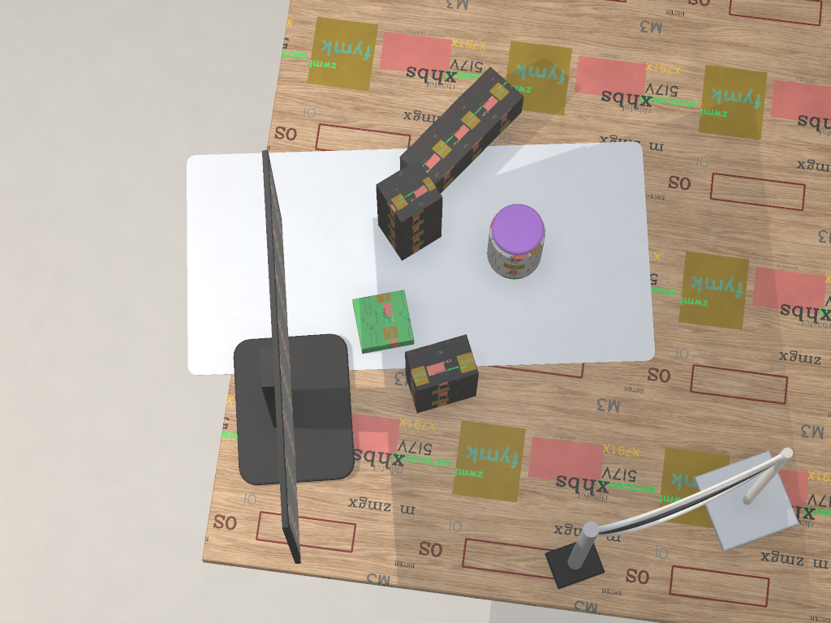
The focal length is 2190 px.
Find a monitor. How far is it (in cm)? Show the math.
Position in the image: (310, 395)
Edge pixels: (234, 359), (347, 353)
Size in pixels = √((347 - 234)² + (359 - 353)²) = 113 px
True size ≈ 16.9 cm
Distance = focal length · true size / size in pixels = 2190 · 16.9 / 113 = 327.5 cm
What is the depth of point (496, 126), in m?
3.299
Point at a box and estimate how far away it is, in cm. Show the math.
Position in the image: (465, 129)
Edge pixels: (425, 169), (510, 84)
Size in pixels = √((510 - 425)² + (169 - 84)²) = 120 px
True size ≈ 18.6 cm
Distance = focal length · true size / size in pixels = 2190 · 18.6 / 120 = 339.4 cm
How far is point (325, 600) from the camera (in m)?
3.834
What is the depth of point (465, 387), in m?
3.169
